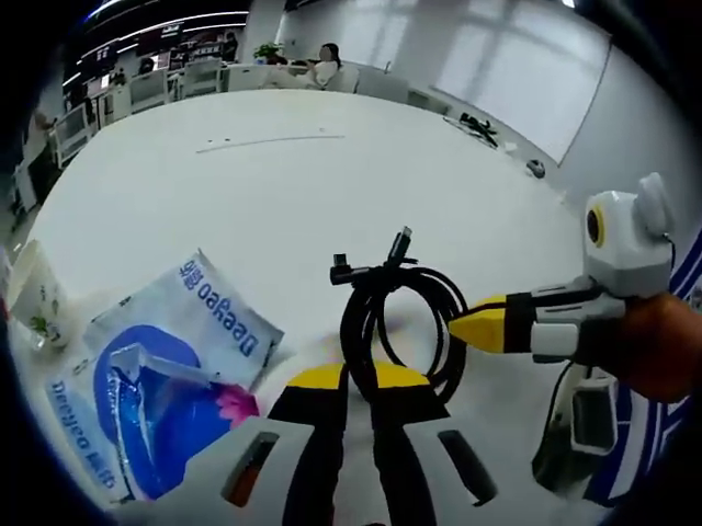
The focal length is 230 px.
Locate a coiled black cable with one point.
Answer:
(395,318)

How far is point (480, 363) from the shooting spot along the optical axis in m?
0.176

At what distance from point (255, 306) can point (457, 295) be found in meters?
0.159

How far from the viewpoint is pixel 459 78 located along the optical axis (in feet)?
5.866

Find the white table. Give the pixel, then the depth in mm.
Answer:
(274, 186), 261 mm

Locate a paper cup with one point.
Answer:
[38,312]

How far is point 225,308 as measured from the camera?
131 millimetres

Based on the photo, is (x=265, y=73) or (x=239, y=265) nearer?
(x=239, y=265)

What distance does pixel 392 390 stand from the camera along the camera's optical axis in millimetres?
77

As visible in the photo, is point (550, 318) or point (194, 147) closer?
point (550, 318)

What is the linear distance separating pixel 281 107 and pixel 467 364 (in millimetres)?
690

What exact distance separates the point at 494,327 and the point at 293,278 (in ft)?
0.511

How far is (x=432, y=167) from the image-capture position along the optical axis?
446mm

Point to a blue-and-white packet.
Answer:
(165, 373)

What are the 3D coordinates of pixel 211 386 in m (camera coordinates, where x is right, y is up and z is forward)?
(-0.081, -0.067, 0.095)

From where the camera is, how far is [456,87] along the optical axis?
186.0cm

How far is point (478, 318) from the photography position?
13.9 cm

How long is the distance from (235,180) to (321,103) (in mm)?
557

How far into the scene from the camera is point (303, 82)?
2.101 m

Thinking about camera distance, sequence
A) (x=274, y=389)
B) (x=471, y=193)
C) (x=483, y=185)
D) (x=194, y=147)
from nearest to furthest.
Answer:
(x=274, y=389) → (x=194, y=147) → (x=471, y=193) → (x=483, y=185)

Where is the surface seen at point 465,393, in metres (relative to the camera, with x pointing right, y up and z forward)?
(0.087, -0.107, 0.154)
